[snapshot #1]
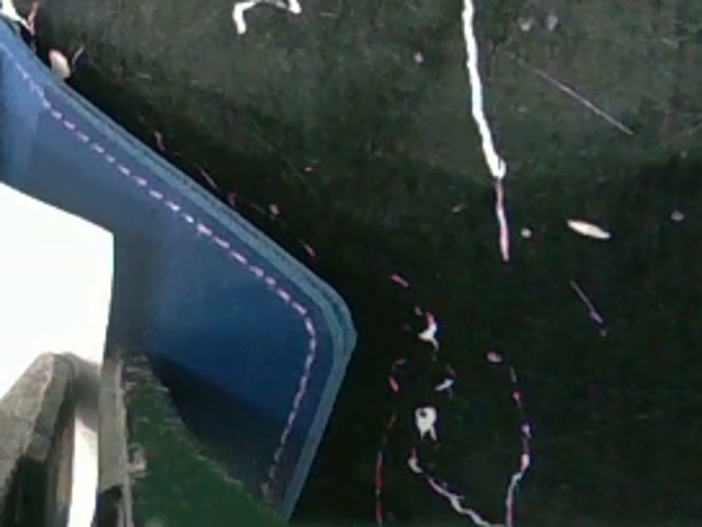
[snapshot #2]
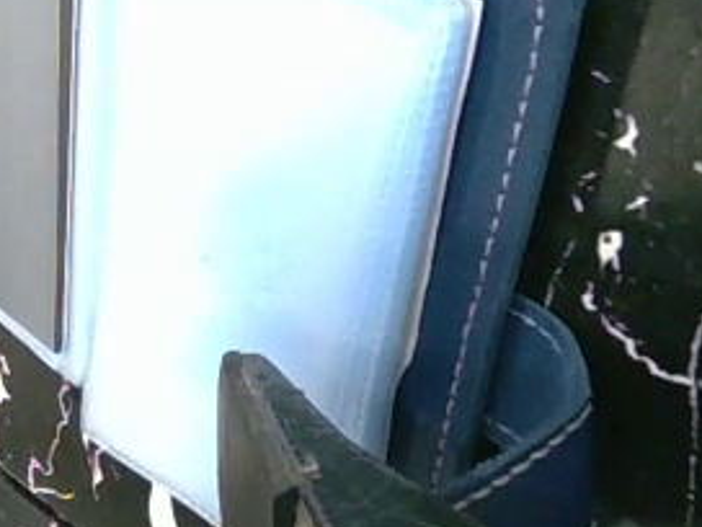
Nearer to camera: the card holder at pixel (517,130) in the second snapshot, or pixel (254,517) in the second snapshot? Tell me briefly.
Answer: Going with pixel (254,517) in the second snapshot.
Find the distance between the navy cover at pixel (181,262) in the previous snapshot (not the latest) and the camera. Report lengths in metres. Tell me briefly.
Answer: That's 0.145 metres.
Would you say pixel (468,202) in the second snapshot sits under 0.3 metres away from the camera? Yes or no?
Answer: Yes
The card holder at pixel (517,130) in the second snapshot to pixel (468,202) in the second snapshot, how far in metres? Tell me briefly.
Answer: Best guess: 0.011 metres.
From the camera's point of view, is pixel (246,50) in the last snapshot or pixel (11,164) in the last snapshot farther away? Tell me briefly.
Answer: The farther one is pixel (11,164) in the last snapshot.
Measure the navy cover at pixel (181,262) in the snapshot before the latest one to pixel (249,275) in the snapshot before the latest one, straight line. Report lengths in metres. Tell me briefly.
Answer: Straight line: 0.010 metres.
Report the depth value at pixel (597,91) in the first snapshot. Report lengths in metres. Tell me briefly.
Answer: Pixel (597,91) in the first snapshot sits about 0.124 metres away.
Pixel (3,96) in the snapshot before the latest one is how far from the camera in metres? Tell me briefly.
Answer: Estimated at 0.159 metres.
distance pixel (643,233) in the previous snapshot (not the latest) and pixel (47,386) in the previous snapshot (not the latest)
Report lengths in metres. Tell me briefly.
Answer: roughly 0.068 metres
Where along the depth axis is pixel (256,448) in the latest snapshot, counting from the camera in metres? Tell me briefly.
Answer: Looks like 0.109 metres.
